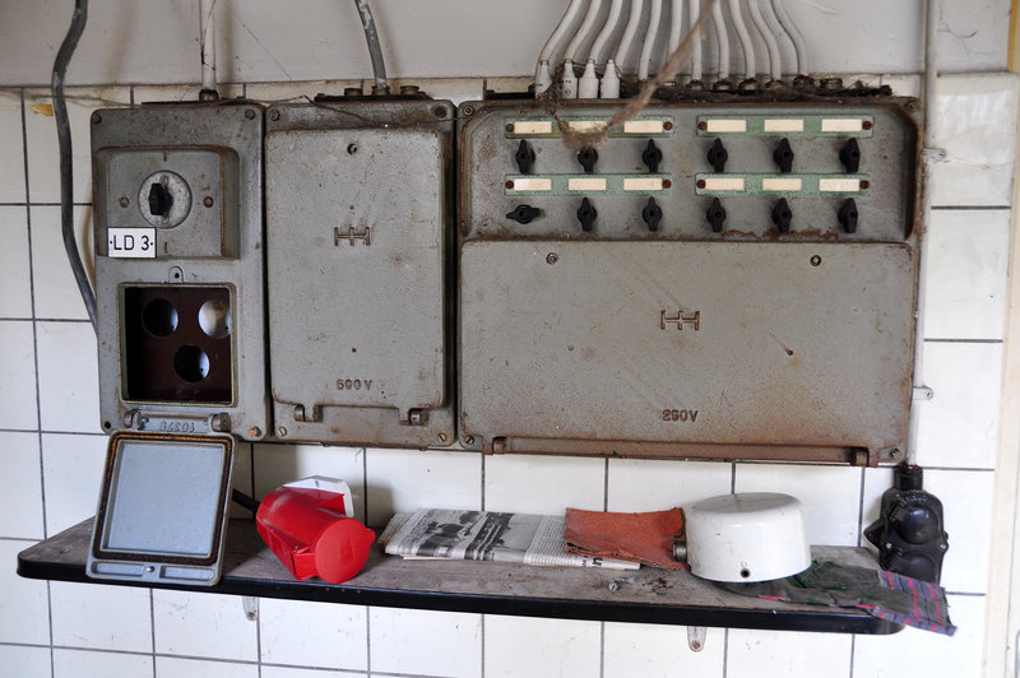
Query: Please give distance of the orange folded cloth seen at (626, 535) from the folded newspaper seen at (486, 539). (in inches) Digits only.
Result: 6.9
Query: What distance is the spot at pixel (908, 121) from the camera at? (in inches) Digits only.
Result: 37.6
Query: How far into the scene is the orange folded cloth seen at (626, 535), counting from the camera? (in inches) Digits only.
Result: 42.7
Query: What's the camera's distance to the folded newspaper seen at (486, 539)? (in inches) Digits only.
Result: 42.4
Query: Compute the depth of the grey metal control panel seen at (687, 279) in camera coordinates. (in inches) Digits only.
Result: 38.3
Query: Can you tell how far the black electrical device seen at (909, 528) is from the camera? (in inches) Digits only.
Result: 41.3
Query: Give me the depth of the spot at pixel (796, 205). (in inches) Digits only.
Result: 38.4
